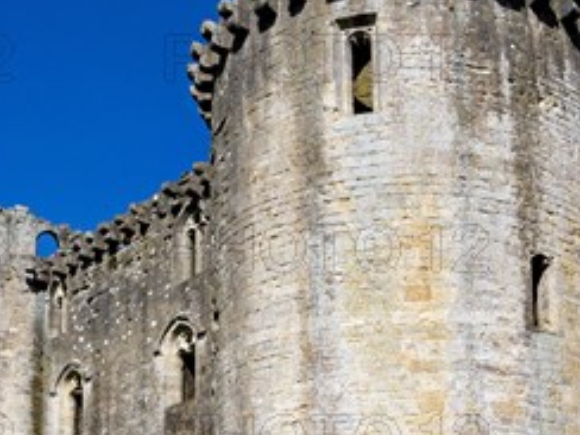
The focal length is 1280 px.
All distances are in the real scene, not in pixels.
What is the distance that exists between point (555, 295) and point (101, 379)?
1506cm

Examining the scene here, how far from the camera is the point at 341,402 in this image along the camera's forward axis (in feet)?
62.5

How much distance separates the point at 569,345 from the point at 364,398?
348cm

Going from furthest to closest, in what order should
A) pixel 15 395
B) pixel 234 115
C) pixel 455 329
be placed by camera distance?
pixel 15 395 > pixel 234 115 > pixel 455 329

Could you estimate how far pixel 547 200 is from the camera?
20.3 m

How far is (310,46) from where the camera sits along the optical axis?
21256 mm

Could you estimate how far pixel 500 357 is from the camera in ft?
62.4

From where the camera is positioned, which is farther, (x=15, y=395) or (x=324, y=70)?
(x=15, y=395)

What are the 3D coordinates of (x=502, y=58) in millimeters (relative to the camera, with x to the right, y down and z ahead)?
(3433, -2569, 20681)

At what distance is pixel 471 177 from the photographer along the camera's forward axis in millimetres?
19798

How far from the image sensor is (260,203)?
2119 centimetres

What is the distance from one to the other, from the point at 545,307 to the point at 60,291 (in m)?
18.5

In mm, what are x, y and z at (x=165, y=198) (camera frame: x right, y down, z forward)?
(-2815, -417, 29517)

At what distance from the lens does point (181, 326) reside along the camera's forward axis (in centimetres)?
2865

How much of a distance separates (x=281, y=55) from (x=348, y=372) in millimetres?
5688

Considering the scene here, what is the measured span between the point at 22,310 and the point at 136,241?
6.19m

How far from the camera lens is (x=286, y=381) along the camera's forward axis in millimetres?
19782

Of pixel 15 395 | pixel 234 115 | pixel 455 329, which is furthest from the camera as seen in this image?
pixel 15 395

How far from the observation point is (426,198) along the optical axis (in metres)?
19.6

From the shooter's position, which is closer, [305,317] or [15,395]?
[305,317]

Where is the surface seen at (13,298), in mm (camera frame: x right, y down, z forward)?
(-7606, 2252, 35973)

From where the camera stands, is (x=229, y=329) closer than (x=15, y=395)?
Yes

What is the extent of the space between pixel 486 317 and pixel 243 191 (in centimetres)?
490
